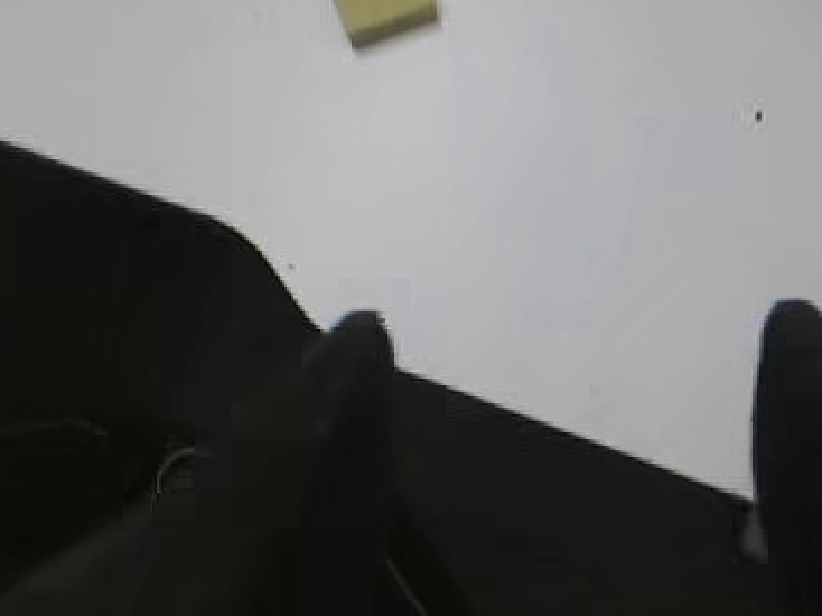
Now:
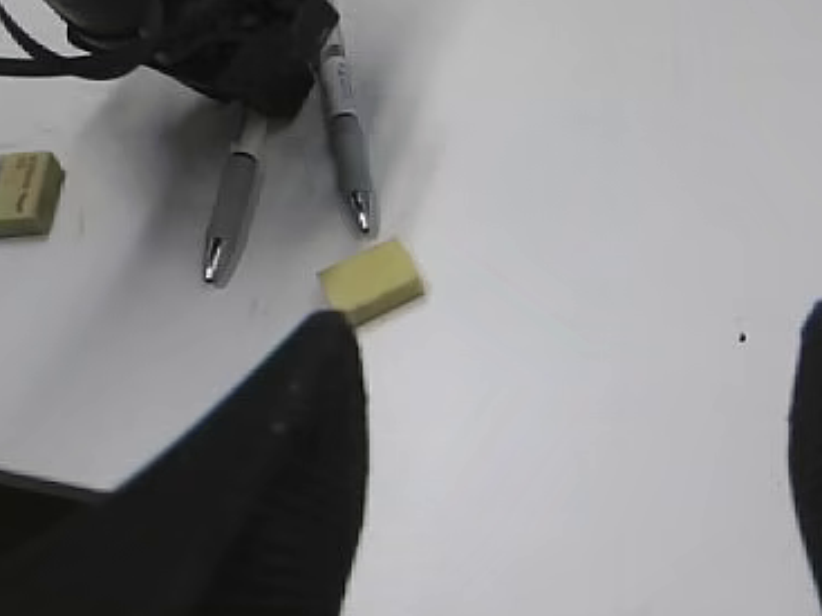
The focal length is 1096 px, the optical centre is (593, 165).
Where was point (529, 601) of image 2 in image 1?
[515, 341]
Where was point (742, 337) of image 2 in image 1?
[758, 114]
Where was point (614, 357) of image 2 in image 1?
[627, 115]
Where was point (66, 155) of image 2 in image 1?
out of view
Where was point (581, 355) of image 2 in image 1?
[594, 108]
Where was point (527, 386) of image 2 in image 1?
[536, 132]
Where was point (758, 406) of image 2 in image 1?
[762, 187]
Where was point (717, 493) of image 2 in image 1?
[707, 267]
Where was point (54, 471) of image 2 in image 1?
[58, 148]
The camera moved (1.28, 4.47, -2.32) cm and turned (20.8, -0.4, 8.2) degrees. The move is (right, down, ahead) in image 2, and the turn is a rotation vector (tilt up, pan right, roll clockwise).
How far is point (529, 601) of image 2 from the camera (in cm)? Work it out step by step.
In image 1: (515, 341)
Lens distortion: small
With the camera's turn undone = (515, 341) rotated by (-20.8, 0.4, -8.2) degrees = (573, 805)
Disparity in y = 805 - 601 = 204 px
Pixels from centre = 805 - 165 = 640 px
Depth = (focal length * move down - pixels from centre * move ahead) / disparity = (1096 * 4.47 - 640 * (-2.32)) / 204 = (4899.12 - (-1484.8)) / 204 = 6383.92 / 204 = 31.3 cm
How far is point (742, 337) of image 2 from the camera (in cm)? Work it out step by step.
In image 1: (758, 114)
Lens distortion: small
With the camera's turn undone = (758, 114) rotated by (-20.8, 0.4, -8.2) degrees = (794, 497)
Disparity in y = 497 - 337 = 160 px
Pixels from centre = 497 - 165 = 332 px
Depth = (focal length * move down - pixels from centre * move ahead) / disparity = (1096 * 4.47 - 332 * (-2.32)) / 160 = (4899.12 - (-770.24)) / 160 = 5669.36 / 160 = 35.4 cm
